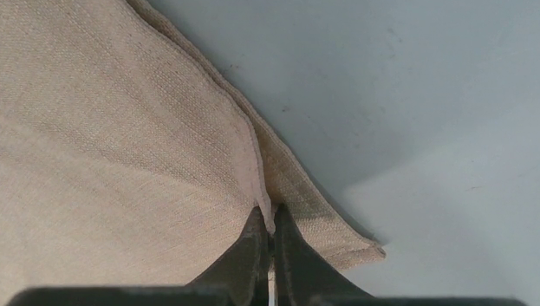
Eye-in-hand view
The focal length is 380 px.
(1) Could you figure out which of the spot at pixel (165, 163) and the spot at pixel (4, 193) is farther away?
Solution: The spot at pixel (4, 193).
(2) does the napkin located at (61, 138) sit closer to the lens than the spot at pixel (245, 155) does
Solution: Nope
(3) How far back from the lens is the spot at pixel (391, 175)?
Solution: About 120 millimeters.
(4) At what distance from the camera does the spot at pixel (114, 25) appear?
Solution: It's 113 millimeters away.
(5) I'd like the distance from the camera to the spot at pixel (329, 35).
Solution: It's roughly 96 millimeters from the lens.
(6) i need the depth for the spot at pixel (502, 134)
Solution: Roughly 100 millimeters.
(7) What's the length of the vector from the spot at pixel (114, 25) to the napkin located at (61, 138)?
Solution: Estimated: 69 millimeters.
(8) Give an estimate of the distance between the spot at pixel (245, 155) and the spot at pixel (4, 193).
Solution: Approximately 161 millimeters.
